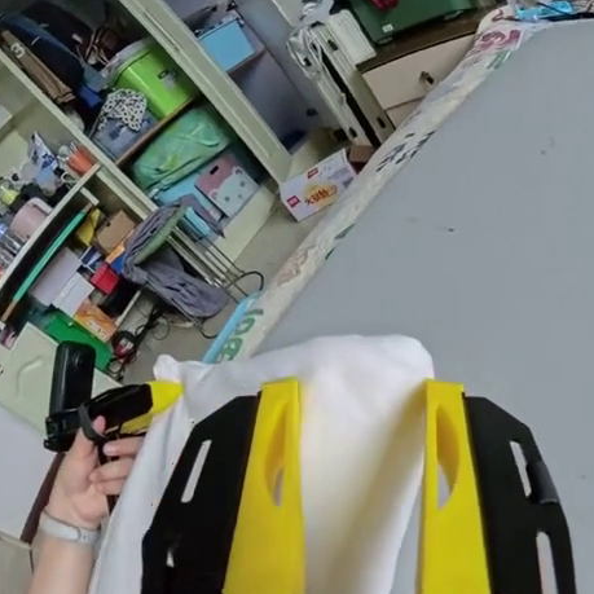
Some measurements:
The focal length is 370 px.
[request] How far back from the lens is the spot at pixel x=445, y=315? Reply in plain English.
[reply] Estimated at 23 cm.
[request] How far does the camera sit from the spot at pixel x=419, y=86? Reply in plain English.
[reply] It's about 135 cm away.
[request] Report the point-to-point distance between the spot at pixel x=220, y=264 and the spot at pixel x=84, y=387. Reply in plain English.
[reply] 175 cm or so.
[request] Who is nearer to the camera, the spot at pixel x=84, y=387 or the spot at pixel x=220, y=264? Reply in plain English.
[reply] The spot at pixel x=84, y=387, it seems.
